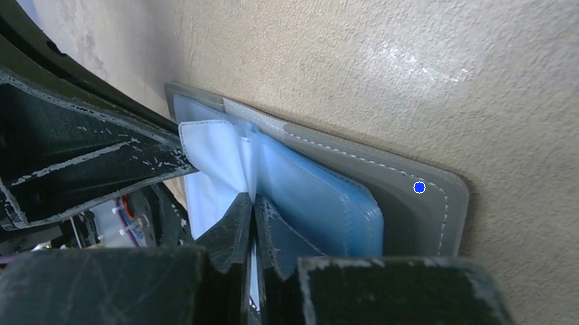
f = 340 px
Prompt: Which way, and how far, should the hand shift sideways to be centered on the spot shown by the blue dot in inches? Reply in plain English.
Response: Should be 1.7 inches to the right.

